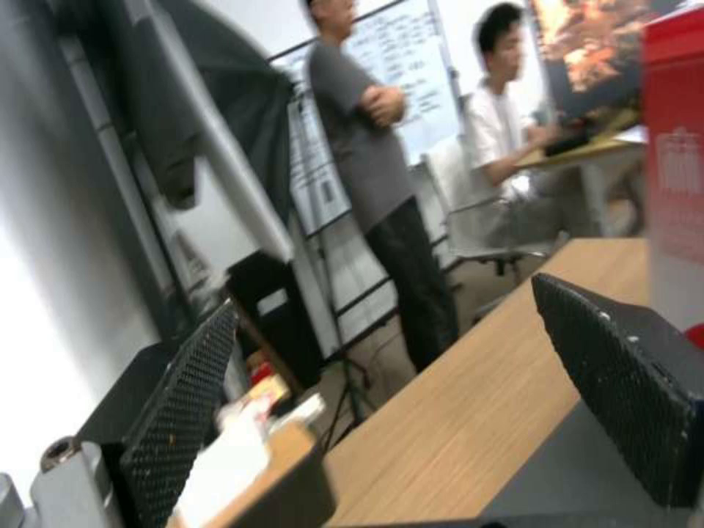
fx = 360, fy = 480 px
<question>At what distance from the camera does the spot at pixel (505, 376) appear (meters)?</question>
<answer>0.518</answer>
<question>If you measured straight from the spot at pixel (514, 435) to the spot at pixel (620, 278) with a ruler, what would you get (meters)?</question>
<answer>0.343</answer>
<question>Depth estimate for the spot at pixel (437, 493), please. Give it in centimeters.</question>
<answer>40.3</answer>
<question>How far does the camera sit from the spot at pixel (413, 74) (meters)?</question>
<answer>2.730</answer>
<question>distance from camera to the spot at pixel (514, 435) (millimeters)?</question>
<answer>429</answer>
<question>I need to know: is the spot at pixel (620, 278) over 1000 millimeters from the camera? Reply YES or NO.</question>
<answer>NO</answer>
